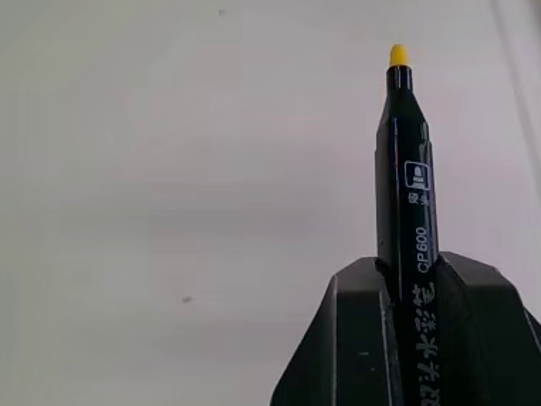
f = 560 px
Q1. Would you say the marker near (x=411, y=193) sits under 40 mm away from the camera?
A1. nope

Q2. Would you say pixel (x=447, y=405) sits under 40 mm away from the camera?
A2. nope

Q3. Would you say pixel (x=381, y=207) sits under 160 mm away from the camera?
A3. yep

